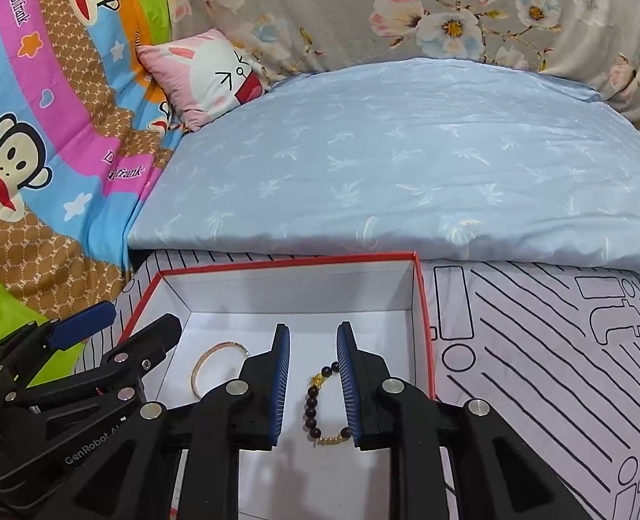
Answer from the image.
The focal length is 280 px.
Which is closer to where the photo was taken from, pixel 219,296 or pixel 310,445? pixel 310,445
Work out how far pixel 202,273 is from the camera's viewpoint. about 23.0 cm
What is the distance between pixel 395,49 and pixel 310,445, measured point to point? about 101.0 cm
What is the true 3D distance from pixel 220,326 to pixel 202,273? about 6.0 cm
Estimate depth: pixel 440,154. about 33.0 cm
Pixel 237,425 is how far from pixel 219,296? about 19.7 cm
